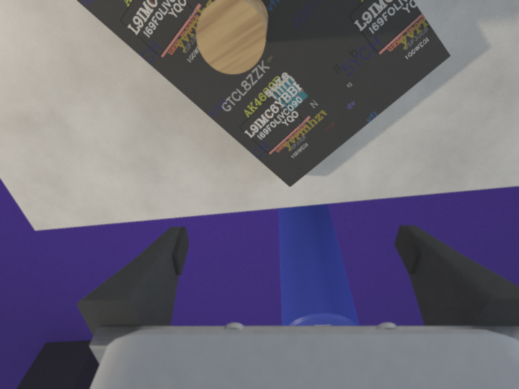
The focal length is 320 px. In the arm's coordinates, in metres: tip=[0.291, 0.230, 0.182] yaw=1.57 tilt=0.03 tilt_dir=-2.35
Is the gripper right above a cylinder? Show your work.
Cylinder: at (232, 34)
Where the gripper would land: (282, 120)
Error right in the picture: about -0.023 m
Error up in the picture: about 0.063 m
Picture right, in the arm's axes = (cos(yaw), sin(yaw)) = (cos(1.57), sin(1.57)) = (0.001, 1.000)
Picture up, in the arm's axes = (-sin(yaw), cos(yaw)) = (-1.000, 0.001)
Move = error right * picture right + error up * picture up = -0.023 * (0.001, 1.000) + 0.063 * (-1.000, 0.001) = (-0.063, -0.023) m
Target = tip + move = (0.291, 0.230) + (-0.063, -0.023) = (0.228, 0.207) m
Distance to move = sqrt((-0.063)^2 + (-0.023)^2) = 0.067 m
Lined up (within 0.02 m)? 0.067 >= 0.02, so no
